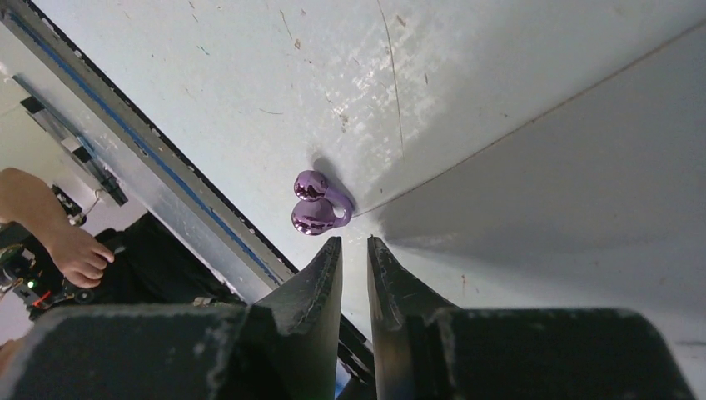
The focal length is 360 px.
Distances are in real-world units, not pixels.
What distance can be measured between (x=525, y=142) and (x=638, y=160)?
2.0 cm

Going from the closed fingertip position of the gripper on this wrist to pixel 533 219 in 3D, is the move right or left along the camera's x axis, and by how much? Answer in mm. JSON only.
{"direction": "right", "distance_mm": 45}

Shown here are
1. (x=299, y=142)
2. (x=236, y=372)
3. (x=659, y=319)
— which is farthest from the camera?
(x=299, y=142)

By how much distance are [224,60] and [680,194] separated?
0.138 meters

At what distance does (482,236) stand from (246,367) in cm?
8.9

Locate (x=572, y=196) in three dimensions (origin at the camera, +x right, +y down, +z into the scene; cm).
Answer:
(4.7, -0.1, 7.8)

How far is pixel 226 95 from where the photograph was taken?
152 millimetres

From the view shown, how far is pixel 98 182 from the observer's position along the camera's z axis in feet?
2.696

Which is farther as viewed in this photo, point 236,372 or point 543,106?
point 543,106

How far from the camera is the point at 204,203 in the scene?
1.061 ft

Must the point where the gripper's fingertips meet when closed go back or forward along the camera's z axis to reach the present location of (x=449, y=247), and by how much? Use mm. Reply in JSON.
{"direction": "back", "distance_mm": 26}

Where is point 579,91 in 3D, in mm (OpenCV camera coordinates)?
(39, -19, 63)

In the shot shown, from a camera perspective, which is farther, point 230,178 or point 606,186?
point 230,178

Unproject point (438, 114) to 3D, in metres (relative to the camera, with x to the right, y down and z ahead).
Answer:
(0.020, -0.021, 0.086)

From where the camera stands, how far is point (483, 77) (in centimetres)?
7.2

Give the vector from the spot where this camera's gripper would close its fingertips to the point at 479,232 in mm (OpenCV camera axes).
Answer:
(37, -8, -42)

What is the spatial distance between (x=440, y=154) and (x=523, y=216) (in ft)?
0.086

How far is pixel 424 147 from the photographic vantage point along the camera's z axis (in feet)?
0.320

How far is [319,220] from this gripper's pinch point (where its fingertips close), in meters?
0.017

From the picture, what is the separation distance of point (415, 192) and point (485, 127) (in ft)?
0.123

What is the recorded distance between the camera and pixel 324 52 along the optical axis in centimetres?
9.7

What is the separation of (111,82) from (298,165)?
19.7cm

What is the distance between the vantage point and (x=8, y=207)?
2.591 feet

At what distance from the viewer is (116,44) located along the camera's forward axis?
0.649 feet

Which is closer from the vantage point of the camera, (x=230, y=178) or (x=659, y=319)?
(x=659, y=319)

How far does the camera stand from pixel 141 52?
18.1cm

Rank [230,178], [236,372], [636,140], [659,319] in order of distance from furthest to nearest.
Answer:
1. [230,178]
2. [659,319]
3. [636,140]
4. [236,372]
